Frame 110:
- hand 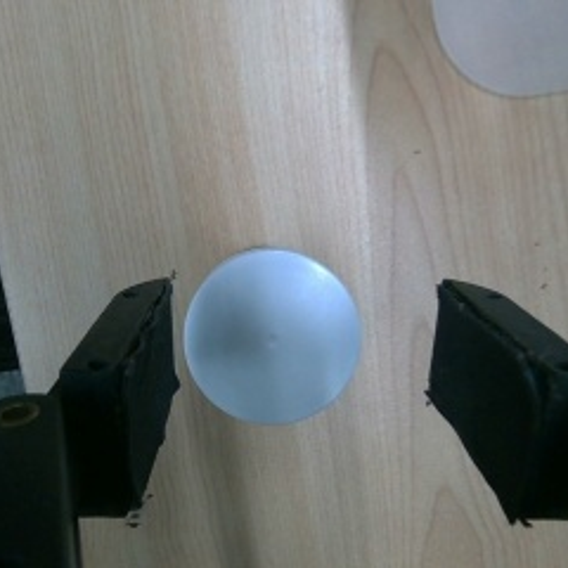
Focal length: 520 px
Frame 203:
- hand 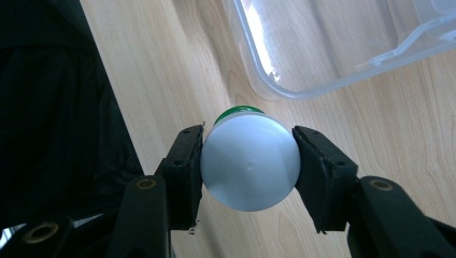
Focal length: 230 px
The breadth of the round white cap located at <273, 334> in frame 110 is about 4 cm.
